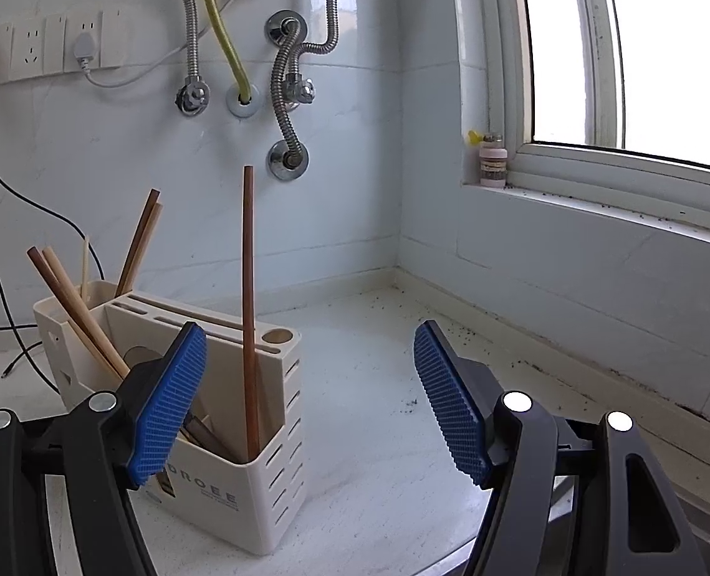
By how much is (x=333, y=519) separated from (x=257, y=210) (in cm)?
43.9

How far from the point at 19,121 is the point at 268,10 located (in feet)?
1.310

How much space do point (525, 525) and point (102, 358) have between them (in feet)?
0.719

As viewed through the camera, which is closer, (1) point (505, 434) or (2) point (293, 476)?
(1) point (505, 434)

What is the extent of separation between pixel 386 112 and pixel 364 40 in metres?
0.132

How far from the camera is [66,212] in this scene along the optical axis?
0.409m

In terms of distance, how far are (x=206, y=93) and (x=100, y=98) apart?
15.1cm

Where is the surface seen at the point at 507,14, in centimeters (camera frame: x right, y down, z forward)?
(25.3, -40.5, 44.3)

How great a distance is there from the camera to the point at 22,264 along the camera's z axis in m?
0.395

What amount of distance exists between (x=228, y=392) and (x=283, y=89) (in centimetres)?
39.4

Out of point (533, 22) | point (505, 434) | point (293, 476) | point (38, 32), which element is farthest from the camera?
point (533, 22)

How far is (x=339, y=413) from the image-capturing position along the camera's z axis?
1.310ft

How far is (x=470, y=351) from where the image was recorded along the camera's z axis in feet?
1.681

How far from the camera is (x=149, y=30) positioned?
14.66 inches

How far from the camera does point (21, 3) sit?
0.251m

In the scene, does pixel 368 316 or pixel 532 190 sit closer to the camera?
pixel 532 190

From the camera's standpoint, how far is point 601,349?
39.1 cm

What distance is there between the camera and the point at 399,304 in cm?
65.9

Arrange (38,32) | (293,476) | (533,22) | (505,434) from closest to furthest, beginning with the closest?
(505,434) → (293,476) → (38,32) → (533,22)

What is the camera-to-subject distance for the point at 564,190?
457mm

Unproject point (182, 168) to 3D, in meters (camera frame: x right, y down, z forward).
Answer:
(-0.240, -0.163, 0.475)

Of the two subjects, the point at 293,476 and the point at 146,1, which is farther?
the point at 146,1

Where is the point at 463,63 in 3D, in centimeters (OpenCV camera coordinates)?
(17.1, -32.3, 48.1)
